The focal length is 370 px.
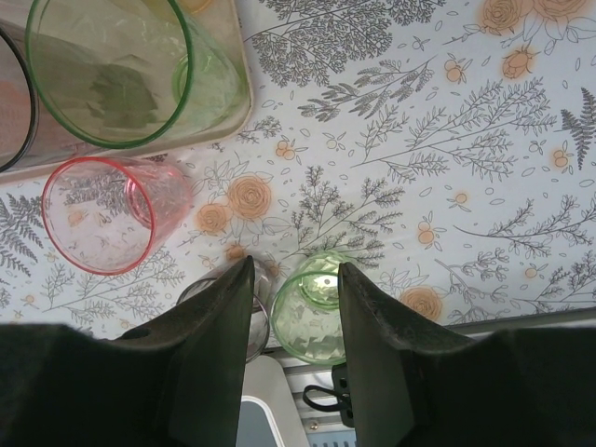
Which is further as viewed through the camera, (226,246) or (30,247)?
(30,247)

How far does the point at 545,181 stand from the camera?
29.0 centimetres

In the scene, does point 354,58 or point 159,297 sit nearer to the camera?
point 354,58

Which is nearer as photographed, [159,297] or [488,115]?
[488,115]

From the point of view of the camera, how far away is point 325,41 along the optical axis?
0.286 m

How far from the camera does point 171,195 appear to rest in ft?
0.936

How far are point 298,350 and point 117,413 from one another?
243mm

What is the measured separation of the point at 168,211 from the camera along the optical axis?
27.0 centimetres

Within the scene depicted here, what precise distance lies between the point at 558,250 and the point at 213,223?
0.973 feet

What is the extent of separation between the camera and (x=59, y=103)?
0.590ft

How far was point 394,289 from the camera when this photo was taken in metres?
0.328

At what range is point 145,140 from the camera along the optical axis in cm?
17.8

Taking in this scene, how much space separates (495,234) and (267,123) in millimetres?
213

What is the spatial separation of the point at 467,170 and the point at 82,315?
0.397m

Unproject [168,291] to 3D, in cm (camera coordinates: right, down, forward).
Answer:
(-12.9, 6.8, 35.8)

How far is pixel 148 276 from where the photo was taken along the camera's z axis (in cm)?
35.7

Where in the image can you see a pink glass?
(98, 228)

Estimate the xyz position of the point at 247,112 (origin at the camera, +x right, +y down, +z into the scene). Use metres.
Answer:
(-0.044, -0.091, 0.303)

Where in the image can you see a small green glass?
[312,312]
